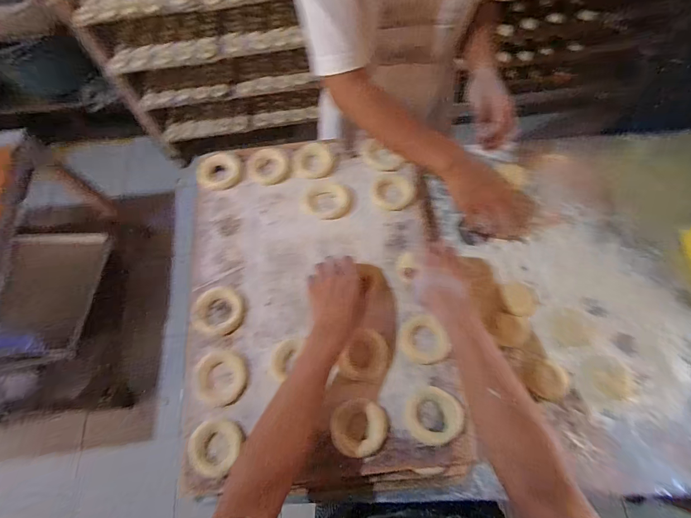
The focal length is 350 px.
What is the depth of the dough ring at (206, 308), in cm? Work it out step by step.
Edge pixels: (192, 311), (245, 311)
Physical size ≈ 8.9 cm
Apparent size = 245 - 192 = 53 px
Distance from the camera = focal length · physical size / apparent size = 350 · 8.9 / 53 = 58.8 cm
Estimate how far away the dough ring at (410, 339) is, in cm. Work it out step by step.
Edge pixels: (398, 341), (449, 342)
Physical size ≈ 7.9 cm
Apparent size = √((449 - 398)² + (342 - 341)²) = 51 px
Distance from the camera = focal length · physical size / apparent size = 350 · 7.9 / 51 = 54.2 cm
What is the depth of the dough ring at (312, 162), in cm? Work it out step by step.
Edge pixels: (293, 159), (336, 159)
Physical size ≈ 8.5 cm
Apparent size = 336 - 293 = 43 px
Distance from the camera = focal length · physical size / apparent size = 350 · 8.5 / 43 = 69.2 cm
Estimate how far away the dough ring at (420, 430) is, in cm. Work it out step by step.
Edge pixels: (404, 415), (465, 415)
Physical size ≈ 8.9 cm
Apparent size = 465 - 404 = 61 px
Distance from the camera = focal length · physical size / apparent size = 350 · 8.9 / 61 = 51.1 cm
